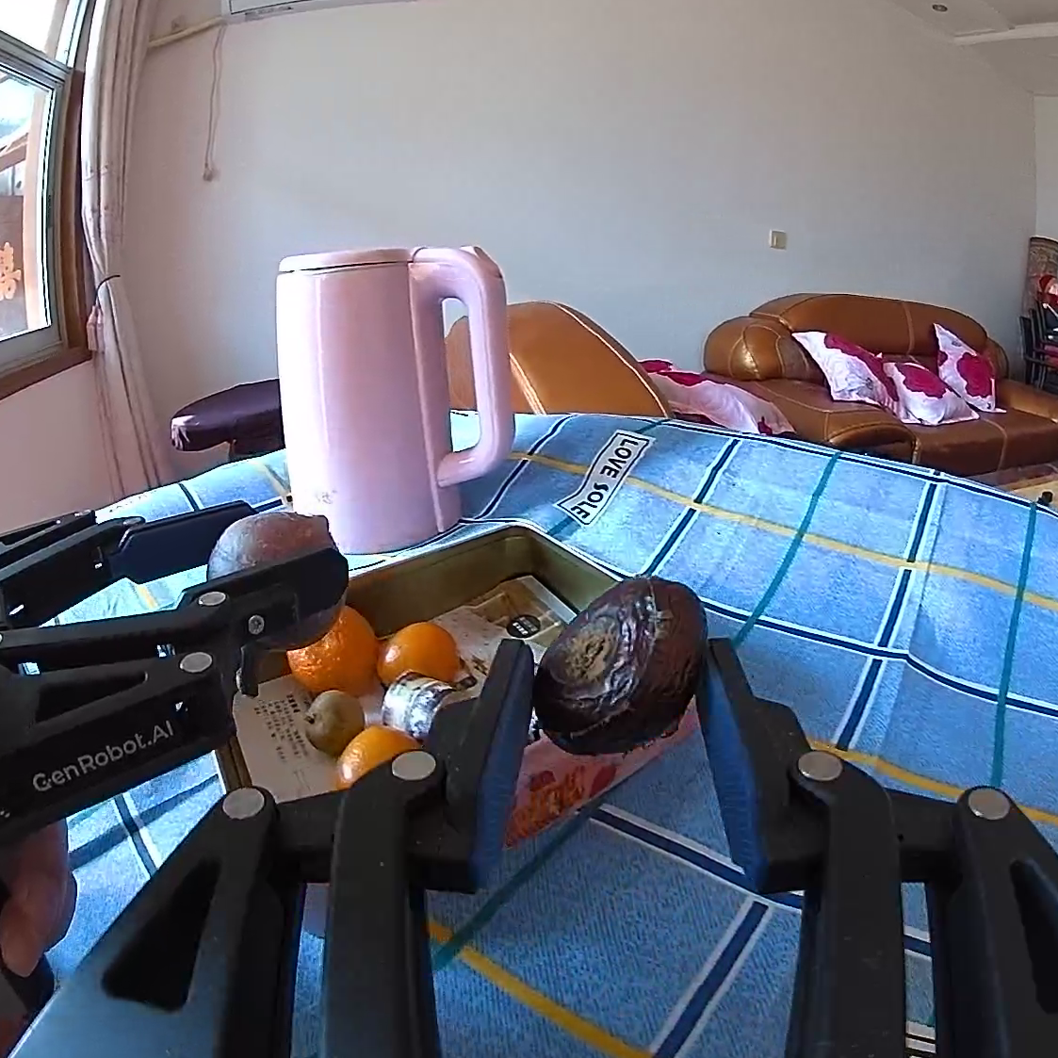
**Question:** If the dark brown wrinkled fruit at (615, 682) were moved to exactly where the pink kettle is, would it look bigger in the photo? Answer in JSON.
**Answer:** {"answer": "no"}

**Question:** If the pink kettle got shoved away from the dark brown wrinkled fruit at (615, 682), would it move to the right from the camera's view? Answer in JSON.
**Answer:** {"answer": "no"}

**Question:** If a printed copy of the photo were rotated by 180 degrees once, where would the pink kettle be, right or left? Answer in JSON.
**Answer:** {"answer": "right"}

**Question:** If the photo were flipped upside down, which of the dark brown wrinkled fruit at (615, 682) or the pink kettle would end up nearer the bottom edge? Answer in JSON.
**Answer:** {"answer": "the pink kettle"}

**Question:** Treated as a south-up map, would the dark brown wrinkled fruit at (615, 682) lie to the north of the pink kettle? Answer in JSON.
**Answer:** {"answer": "yes"}

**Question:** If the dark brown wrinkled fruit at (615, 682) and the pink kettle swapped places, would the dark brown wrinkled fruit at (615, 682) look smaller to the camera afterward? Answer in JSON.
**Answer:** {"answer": "yes"}

